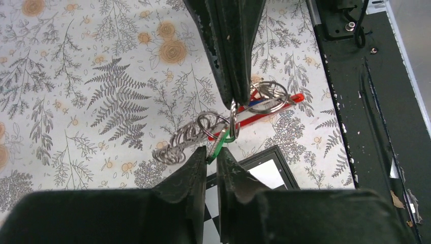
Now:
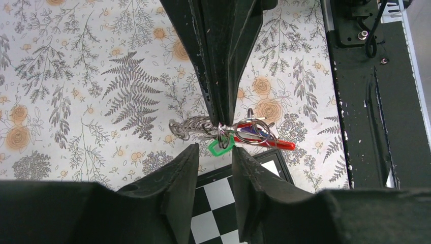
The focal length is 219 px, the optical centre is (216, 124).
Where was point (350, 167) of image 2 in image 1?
[352, 160]
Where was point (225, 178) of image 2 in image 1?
hidden
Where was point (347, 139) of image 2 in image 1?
[345, 131]
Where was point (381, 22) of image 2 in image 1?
[367, 13]
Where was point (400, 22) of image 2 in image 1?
[384, 12]
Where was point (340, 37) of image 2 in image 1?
[328, 30]
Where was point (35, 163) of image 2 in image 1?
[15, 184]
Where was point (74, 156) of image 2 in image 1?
[59, 173]
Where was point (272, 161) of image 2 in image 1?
[271, 160]
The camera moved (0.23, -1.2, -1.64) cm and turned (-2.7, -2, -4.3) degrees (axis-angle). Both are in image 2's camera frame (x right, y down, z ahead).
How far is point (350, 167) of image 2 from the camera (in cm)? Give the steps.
In image 1: (352, 160)
Lens distortion: small
Without the rotation = (352, 160) rotated by (2.7, 2, 4.3) degrees = (359, 161)
Shift in x = 359 - 350 = 9 px, too small to triangulate
Estimated depth ≈ 32.7 cm
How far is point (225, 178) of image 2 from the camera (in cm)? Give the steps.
In image 1: hidden, so can't triangulate
Estimated depth ≈ 31.3 cm
